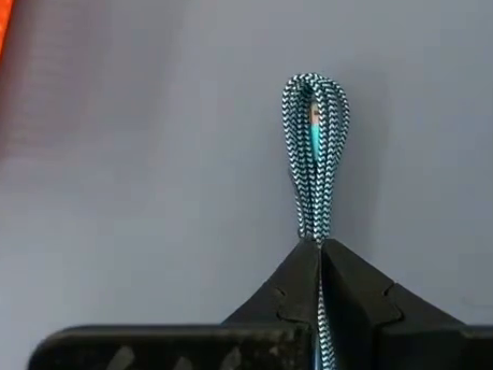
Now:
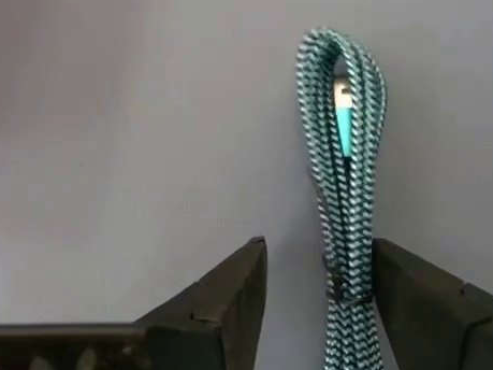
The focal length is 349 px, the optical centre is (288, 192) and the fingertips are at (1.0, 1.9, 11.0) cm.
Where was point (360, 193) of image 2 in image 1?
[322, 188]
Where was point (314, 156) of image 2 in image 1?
[292, 162]
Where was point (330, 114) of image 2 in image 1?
[306, 131]
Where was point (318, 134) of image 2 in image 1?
[295, 147]
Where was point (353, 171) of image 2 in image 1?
[318, 174]
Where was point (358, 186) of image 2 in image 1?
[321, 184]
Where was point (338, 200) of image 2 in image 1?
[308, 192]
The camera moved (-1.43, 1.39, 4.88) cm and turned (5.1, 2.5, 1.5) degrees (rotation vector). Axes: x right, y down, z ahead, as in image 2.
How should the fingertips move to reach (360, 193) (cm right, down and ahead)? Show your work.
Same point in image 1: (322, 188)
Lens distortion: small
Corrected for the turn = (322, 188) rotated by (-5.1, -2.5, -1.5) degrees = (307, 218)
Shift in x = 307 - 360 = -53 px
Pixels from centre = 307 - 288 = 19 px
Depth = (focal length · move right - pixels from centre · move ahead) / shift = (349 · (-1.43) - 19 · 4.88) / (-53) = (-499.07 - 92.72) / (-53) = -591.79 / (-53) = 11.2 cm
Right of the camera = (x - centre x) · depth / focal length = (360 - 288) · 11.2 / 349 = 2.3 cm
Down from the camera = (y - centre y) · depth / focal length = (193 - 192) · 11.2 / 349 = 0.0 cm
From the fingertips = (right, down, depth) - fingertips = (2.3, 0.0, 11.2) - (1.0, 1.9, 11.0) = (1.3, -1.9, 0.2) cm
Between the fingers? maybe
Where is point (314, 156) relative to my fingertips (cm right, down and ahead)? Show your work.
Same point in image 1: (292, 162)
Lens distortion: small
Corrected for the turn = (292, 162) rotated by (-5.1, -2.5, -1.5) degrees = (276, 193)
Shift in x = 276 - 314 = -38 px
Pixels from centre = 276 - 288 = -12 px
Depth = (focal length · move right - pixels from centre · move ahead) / shift = (349 · (-1.43) - (-12) · 4.88) / (-38) = (-499.07 - (-58.56)) / (-38) = -440.51 / (-38) = 11.6 cm
Right of the camera = (x - centre x) · depth / focal length = (314 - 288) · 11.6 / 349 = 0.9 cm
Down from the camera = (y - centre y) · depth / focal length = (156 - 192) · 11.6 / 349 = -1.2 cm
From the fingertips = (right, down, depth) - fingertips = (0.9, -1.2, 11.6) - (1.0, 1.9, 11.0) = (-0.1, -3.1, 0.6) cm
Between the fingers? no
